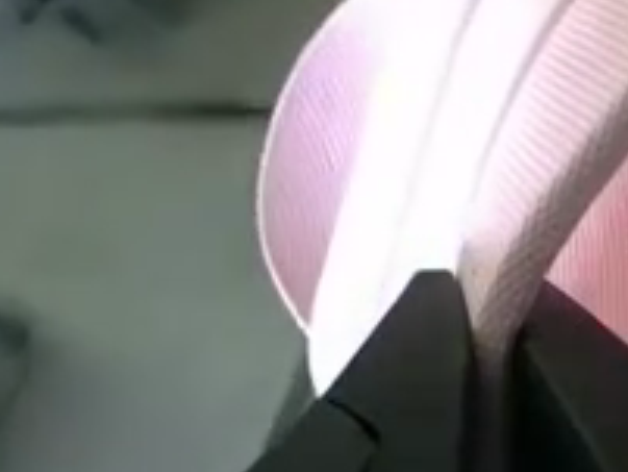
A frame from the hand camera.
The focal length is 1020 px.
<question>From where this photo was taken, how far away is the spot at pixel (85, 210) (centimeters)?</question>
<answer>353.6</answer>
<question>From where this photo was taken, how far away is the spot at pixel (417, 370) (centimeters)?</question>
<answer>8.0</answer>
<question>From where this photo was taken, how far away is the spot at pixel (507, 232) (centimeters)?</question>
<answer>9.2</answer>
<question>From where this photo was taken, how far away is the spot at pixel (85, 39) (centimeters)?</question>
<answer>428.3</answer>
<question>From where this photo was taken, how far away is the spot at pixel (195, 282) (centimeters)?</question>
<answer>283.9</answer>
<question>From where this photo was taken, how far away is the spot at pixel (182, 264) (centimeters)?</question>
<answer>292.7</answer>
